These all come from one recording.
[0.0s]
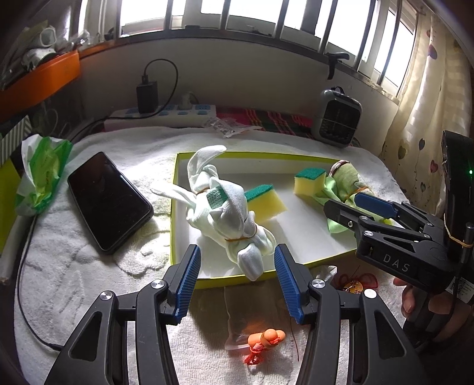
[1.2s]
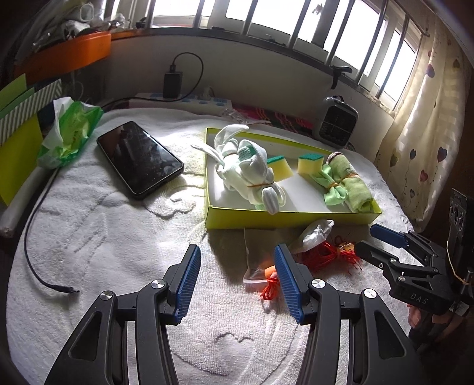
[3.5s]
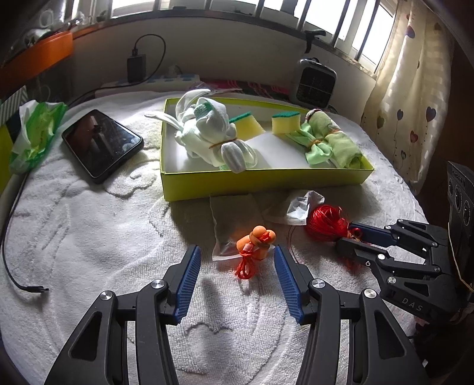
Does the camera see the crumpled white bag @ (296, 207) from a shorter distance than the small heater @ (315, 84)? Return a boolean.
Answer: True
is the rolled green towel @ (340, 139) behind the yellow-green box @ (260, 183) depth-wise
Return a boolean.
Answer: True
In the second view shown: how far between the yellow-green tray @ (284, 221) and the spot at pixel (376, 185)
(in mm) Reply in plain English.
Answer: Roughly 358 millimetres in a straight line.
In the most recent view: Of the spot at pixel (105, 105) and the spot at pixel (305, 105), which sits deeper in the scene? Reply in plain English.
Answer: The more distant is the spot at pixel (305, 105).
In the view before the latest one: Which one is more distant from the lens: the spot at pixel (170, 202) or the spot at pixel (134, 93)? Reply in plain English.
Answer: The spot at pixel (134, 93) sits farther back.
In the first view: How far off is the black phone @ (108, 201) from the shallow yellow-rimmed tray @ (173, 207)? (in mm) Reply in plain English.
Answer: Roughly 94 millimetres.
